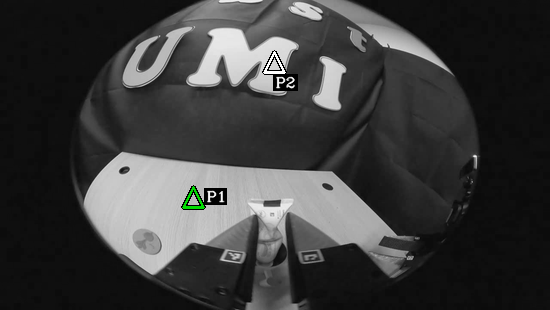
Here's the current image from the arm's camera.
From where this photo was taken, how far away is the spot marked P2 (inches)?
14.7 in
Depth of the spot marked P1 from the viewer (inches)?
13.3 in
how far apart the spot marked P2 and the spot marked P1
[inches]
22.3 in
